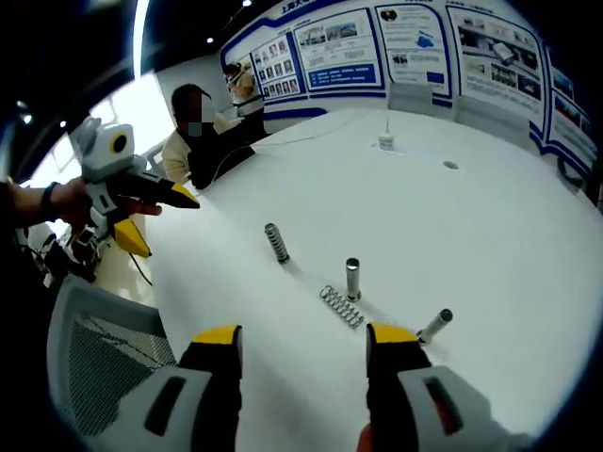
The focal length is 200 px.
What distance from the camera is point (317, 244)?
262 millimetres

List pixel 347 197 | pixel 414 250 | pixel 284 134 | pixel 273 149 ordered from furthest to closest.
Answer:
pixel 284 134 → pixel 273 149 → pixel 347 197 → pixel 414 250

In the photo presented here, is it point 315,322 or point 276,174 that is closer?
point 315,322

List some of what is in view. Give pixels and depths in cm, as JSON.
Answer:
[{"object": "loose spring", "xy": [340, 305], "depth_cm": 19.1}, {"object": "seated person", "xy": [193, 132], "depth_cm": 72.3}]

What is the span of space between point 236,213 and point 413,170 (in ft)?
1.207

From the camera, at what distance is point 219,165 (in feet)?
1.732

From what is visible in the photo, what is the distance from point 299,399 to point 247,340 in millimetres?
83

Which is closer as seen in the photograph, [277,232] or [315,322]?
[315,322]

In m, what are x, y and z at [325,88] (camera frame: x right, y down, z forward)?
(0.273, -1.934, 2.113)

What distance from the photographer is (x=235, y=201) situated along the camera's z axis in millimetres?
400

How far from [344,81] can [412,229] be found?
2499 millimetres

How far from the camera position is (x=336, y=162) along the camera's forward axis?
434 mm

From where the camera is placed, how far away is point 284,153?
1.827 feet

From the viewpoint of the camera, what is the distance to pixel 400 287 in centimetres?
18.9

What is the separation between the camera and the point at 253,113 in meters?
1.899

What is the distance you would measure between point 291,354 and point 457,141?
714 millimetres

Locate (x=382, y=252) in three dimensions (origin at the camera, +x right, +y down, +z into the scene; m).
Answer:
(0.094, 0.024, 0.229)

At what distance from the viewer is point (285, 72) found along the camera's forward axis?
89.59 inches
